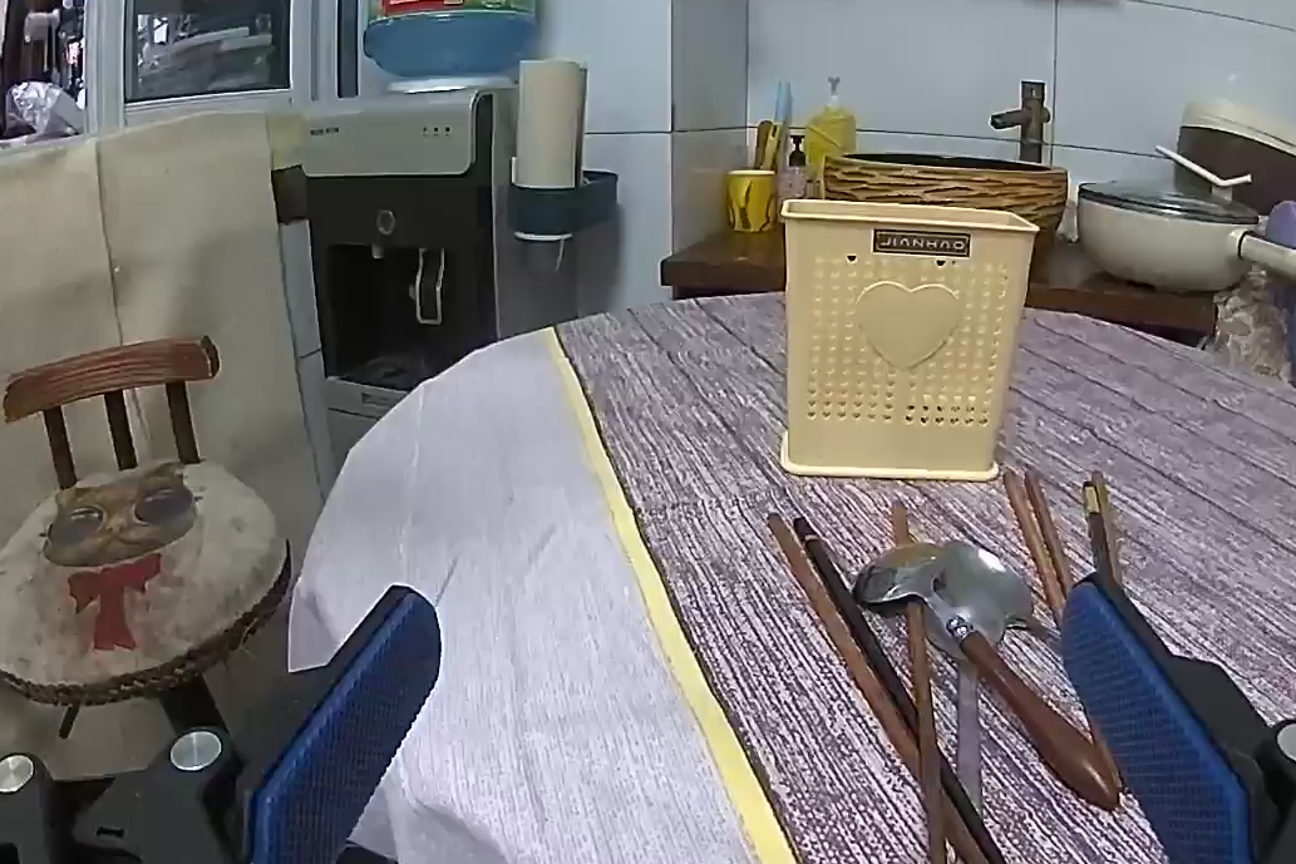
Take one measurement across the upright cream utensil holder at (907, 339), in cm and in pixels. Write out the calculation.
Real span ≈ 13.1 cm
Opposite edges: (787, 336), (1015, 344)
Span in pixels = √((1015 − 787)² + (344 − 336)²) = 228 px
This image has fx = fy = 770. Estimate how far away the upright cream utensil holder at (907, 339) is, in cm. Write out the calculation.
Distance from the camera = focal length × real span / span in pixels = 770 × 13.1 / 228 = 44.2 cm
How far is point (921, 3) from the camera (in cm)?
130.9
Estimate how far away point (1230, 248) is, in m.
0.877
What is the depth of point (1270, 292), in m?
0.883
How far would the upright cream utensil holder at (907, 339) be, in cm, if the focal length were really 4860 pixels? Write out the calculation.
Distance from the camera = focal length × real span / span in pixels = 4860 × 13.1 / 228 = 279.2 cm
